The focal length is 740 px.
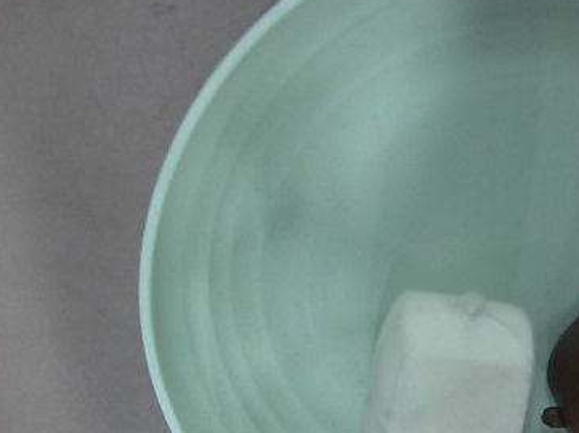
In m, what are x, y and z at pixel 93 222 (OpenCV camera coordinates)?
(-0.053, 0.002, 0.209)

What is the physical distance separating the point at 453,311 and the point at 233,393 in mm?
71

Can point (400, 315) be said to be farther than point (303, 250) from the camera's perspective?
No

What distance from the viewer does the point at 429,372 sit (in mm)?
168

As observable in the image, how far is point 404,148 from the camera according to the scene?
19.3 centimetres

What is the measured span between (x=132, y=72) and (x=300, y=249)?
63 millimetres

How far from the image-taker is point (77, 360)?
0.732 feet

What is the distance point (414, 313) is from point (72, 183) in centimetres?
9.8

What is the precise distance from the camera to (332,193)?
0.20m

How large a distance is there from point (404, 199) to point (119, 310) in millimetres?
88

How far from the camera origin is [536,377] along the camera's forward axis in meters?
0.21

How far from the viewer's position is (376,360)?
0.607 feet

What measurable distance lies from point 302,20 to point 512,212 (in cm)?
7.7

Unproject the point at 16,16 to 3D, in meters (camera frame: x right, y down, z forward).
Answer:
(-0.067, -0.049, 0.194)

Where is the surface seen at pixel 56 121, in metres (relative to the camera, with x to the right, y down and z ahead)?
(-0.060, -0.025, 0.201)

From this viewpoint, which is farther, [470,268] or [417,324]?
[470,268]

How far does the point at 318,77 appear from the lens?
18.4 centimetres

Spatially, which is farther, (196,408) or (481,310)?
(196,408)

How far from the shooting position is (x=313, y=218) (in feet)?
0.66

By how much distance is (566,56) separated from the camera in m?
0.18

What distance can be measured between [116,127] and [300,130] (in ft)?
0.16
